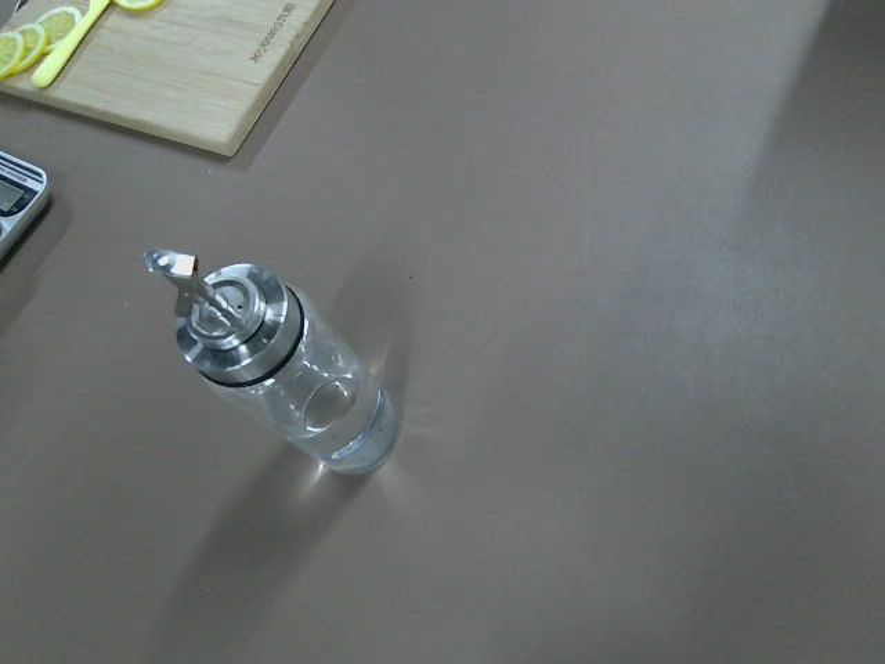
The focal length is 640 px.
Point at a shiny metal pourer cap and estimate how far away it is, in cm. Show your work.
Pixel: (241, 318)
Edge pixels: (208, 378), (228, 265)
Size in pixels = sqrt((228 - 208)^2 + (378 - 265)^2) = 115 px
True size: about 4.9 cm
Depth = focal length * true size / size in pixels = 640 * 4.9 / 115 = 27.3 cm
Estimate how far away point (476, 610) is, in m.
0.36
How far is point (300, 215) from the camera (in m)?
0.49
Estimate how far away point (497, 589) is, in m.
0.36
